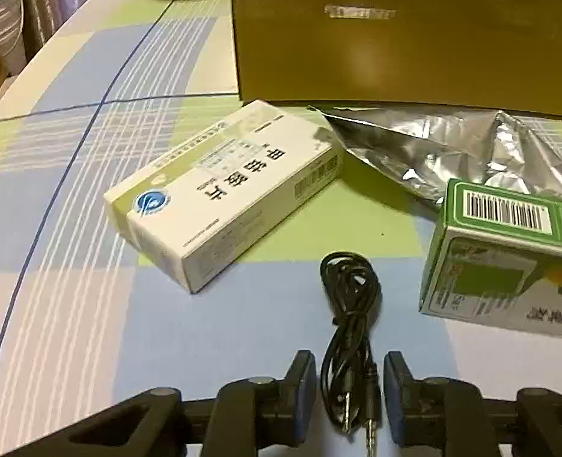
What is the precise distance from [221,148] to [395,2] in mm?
147

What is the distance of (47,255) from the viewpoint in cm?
23.4

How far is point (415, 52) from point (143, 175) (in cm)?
19.8

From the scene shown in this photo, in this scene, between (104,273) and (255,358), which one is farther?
(104,273)

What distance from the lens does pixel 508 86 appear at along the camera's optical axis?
0.299 m

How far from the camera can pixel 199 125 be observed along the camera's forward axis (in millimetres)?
314

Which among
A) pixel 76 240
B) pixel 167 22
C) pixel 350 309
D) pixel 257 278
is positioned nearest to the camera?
pixel 350 309

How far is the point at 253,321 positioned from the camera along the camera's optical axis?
20.0 centimetres

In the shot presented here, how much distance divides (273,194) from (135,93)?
0.199m

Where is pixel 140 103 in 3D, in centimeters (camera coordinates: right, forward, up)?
(-11.5, 34.1, 10.0)

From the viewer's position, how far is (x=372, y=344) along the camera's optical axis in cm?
18.8

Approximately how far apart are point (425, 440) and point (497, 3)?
280mm

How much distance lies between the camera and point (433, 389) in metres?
0.097

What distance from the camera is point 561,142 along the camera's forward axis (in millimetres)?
293

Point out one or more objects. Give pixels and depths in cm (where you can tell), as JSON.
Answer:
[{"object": "coiled black audio cable", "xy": [352, 327]}, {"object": "open cardboard box", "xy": [439, 26], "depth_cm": 27.1}, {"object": "white medicine box", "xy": [223, 189], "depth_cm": 22.5}]

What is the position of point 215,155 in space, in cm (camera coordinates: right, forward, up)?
(-3.7, 24.6, 4.0)

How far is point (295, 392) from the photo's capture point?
4.27 inches

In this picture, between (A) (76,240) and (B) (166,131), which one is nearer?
(A) (76,240)
